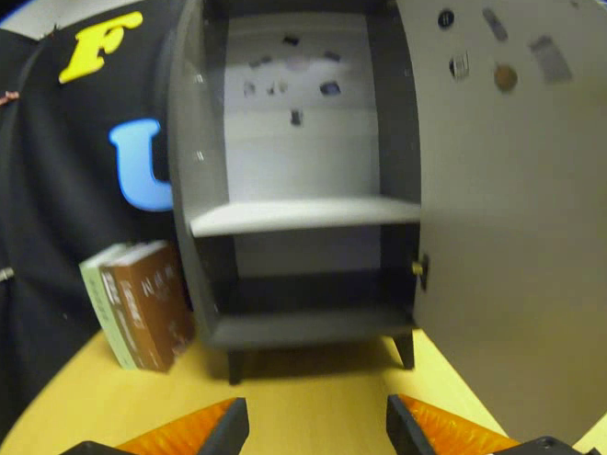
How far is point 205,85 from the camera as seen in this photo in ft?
1.553

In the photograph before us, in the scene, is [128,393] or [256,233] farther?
[256,233]

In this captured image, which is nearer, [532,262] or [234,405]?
[234,405]

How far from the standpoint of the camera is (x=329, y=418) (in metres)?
0.360

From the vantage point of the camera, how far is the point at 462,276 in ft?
1.012

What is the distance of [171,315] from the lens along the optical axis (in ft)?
1.794

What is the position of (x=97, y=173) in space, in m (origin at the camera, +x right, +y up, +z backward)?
(-0.615, 0.208, -0.719)

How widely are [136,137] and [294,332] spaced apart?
0.758m

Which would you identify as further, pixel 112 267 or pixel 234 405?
pixel 112 267

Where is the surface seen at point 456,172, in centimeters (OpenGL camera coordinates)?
(18.2, 8.1, -31.6)

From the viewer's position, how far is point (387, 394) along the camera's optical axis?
402mm

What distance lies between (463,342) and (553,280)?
166mm

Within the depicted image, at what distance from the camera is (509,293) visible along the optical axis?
22.2 centimetres

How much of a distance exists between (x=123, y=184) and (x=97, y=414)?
68.6 cm

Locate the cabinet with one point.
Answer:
(299,206)

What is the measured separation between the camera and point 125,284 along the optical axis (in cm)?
44.9

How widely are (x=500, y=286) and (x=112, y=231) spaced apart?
93.0 cm

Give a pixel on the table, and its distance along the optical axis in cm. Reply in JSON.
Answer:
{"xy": [299, 398], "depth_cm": 41.2}

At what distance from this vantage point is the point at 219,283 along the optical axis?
0.520m
